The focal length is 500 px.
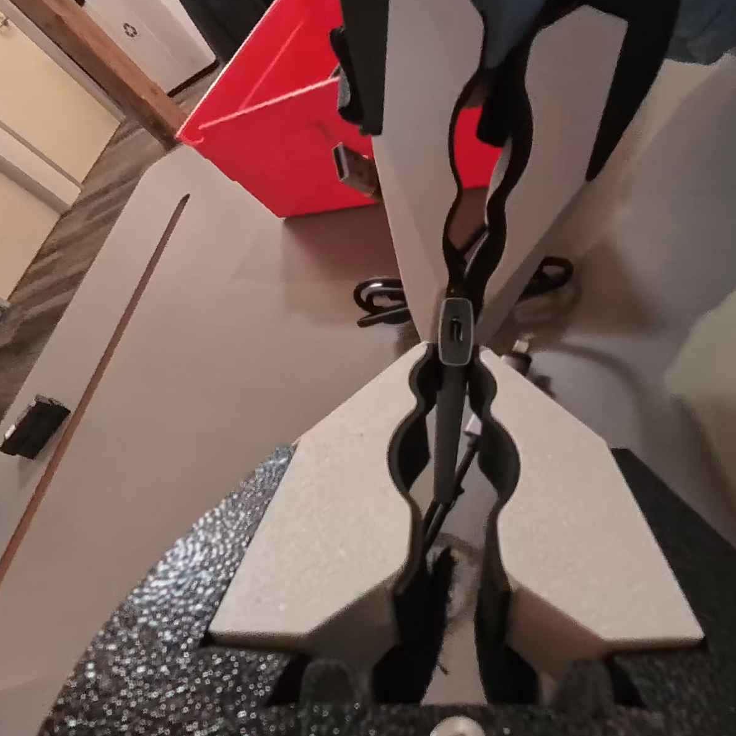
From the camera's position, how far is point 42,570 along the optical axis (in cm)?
42.4

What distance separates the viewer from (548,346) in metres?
0.25

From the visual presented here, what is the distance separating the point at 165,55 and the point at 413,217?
4.94m

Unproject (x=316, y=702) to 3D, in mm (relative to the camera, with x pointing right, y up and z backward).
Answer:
(-5, -38, -56)

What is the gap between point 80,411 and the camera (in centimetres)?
53.9

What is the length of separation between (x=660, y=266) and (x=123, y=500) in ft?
1.32

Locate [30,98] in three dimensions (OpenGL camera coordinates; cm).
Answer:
(-243.5, 198.8, -443.3)

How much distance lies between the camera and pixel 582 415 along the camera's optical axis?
0.720ft

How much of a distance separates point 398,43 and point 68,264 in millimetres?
4005

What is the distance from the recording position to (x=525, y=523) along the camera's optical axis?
7.4 cm

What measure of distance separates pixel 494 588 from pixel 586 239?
254 mm

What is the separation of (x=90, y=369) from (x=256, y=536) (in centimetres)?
56.8

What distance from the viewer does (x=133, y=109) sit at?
3.54 m

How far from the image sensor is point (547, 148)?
0.448 feet

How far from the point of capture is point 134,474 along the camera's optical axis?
0.42 metres

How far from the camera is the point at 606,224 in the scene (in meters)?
0.27

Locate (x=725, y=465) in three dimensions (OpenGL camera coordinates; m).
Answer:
(0.141, -0.038, -0.171)
